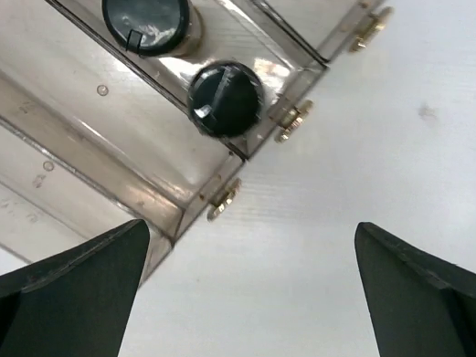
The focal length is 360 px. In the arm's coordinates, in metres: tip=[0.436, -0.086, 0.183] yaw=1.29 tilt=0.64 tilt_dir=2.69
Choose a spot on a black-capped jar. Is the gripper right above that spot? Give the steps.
Black-capped jar: at (152, 18)
Going straight down, the gripper lands at: (237, 164)
Error right in the picture ≈ -0.042 m
Error up in the picture ≈ 0.089 m
Picture right, in the arm's axes = (cos(yaw), sin(yaw)) = (cos(1.29), sin(1.29)) = (0.277, 0.961)
Picture up, in the arm's axes = (-sin(yaw), cos(yaw)) = (-0.961, 0.277)
Move = error right · picture right + error up · picture up = -0.042 · (0.277, 0.961) + 0.089 · (-0.961, 0.277) = (-0.097, -0.016) m
Goal = tip + move = (0.436, -0.086) + (-0.097, -0.016) = (0.339, -0.102) m
Distance to move = √((-0.097)² + (-0.016)²) = 0.098 m
Lined up (within 0.02 m)? 0.098 ≥ 0.02, so no
